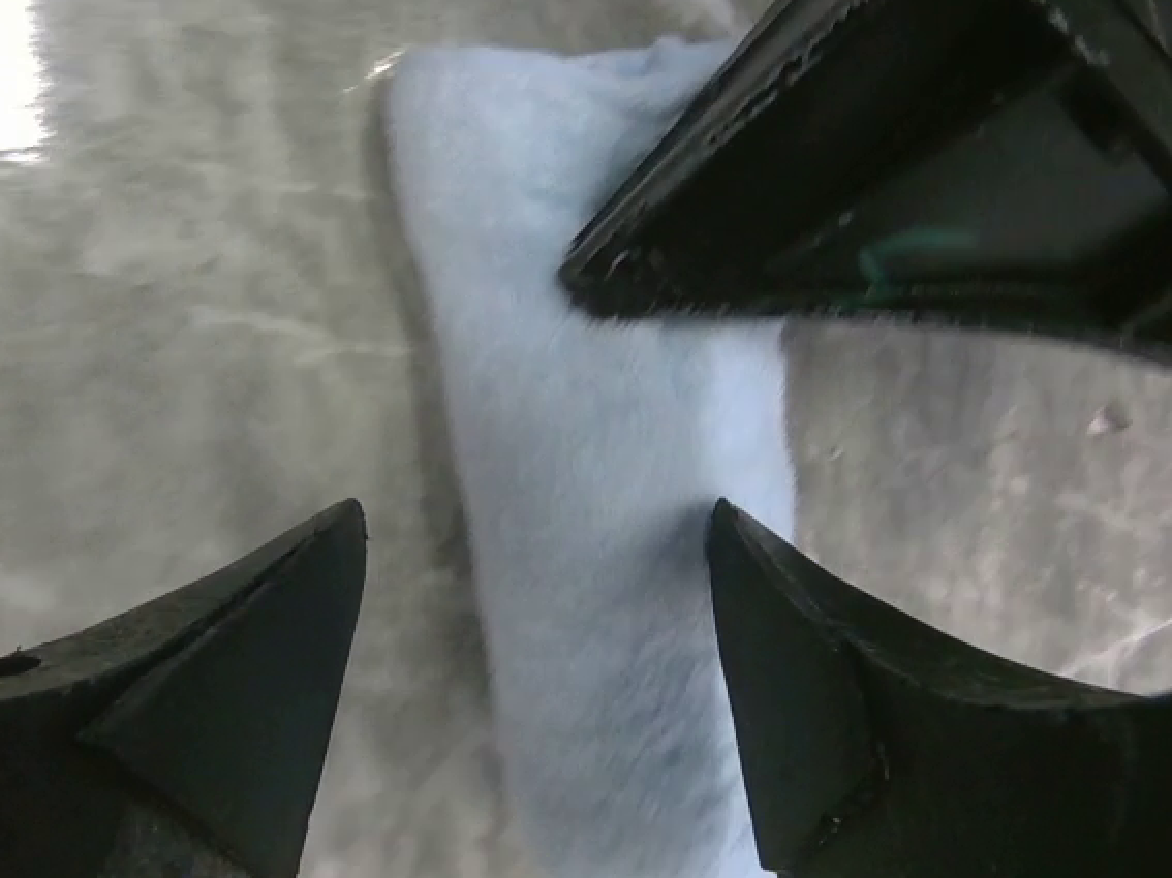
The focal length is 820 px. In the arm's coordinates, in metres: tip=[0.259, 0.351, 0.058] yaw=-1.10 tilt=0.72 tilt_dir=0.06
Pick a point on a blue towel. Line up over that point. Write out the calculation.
Blue towel: pixel (598, 436)
Spot straight below the gripper: (524, 514)
Gap right in the image ≈ 0.013 m
Gap up in the image ≈ 0.015 m
Image right, in the arm's axes = (cos(yaw), sin(yaw)) = (cos(-1.10), sin(-1.10)) = (0.454, -0.891)
Image up, in the arm's axes = (-sin(yaw), cos(yaw)) = (0.891, 0.454)
Move = gap right * image right + gap up * image up = 0.013 * (0.454, -0.891) + 0.015 * (0.891, 0.454) = (0.019, -0.005) m
Target = tip + move = (0.259, 0.351) + (0.019, -0.005) = (0.278, 0.346) m
Length of the move = sqrt(0.019^2 + (-0.005)^2) = 0.01965 m
Lined up before the move (within 0.02 m)? 0.01965 < 0.02, so yes
